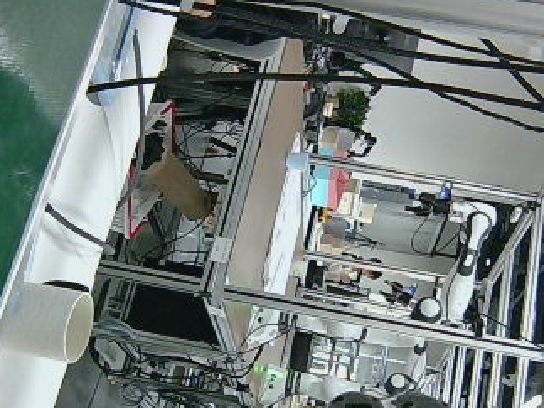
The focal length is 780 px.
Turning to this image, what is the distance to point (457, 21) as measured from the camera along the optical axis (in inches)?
20.12

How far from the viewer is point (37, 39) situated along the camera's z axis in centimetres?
28.5

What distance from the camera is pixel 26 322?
2.841 ft

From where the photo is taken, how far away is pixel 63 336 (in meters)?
0.859

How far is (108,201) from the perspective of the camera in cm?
120.4

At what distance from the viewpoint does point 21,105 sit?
0.279m

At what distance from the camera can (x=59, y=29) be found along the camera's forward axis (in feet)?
0.987

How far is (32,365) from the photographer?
100.7 cm

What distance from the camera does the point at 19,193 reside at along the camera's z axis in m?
0.287
